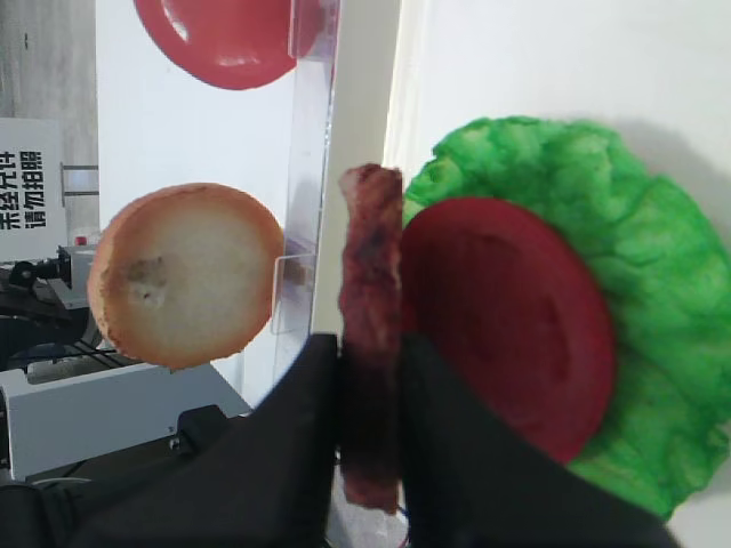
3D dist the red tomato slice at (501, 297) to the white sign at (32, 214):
92.2 inches
